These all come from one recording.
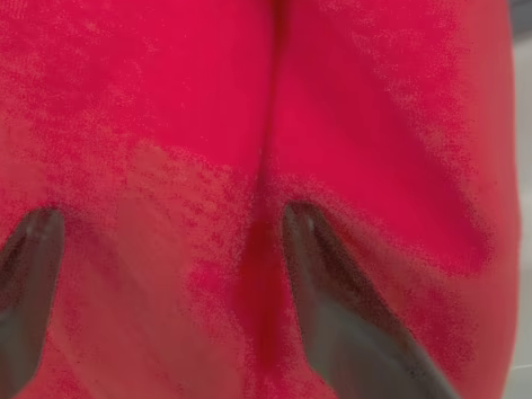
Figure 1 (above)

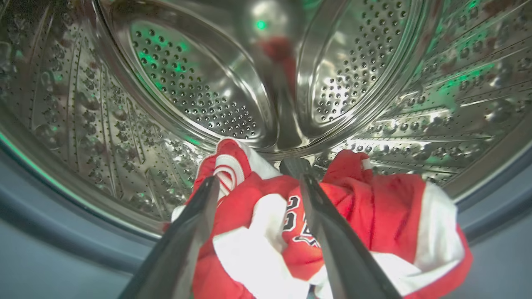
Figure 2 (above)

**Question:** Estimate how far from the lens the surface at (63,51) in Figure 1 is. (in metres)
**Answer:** 0.085 m.

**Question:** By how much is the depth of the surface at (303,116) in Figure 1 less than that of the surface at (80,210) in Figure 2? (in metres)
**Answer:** 0.029 m.

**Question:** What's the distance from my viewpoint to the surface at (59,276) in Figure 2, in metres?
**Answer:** 0.100 m.

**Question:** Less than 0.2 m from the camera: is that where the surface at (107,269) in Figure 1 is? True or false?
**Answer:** True.

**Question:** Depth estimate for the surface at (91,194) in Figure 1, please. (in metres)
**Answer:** 0.095 m.

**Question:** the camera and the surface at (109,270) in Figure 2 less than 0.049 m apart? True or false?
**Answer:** False.

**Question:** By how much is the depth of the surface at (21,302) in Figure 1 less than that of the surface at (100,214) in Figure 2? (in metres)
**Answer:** 0.061 m.

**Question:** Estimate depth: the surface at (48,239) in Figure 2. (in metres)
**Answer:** 0.107 m.

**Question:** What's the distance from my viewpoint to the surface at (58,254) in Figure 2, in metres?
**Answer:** 0.107 m.

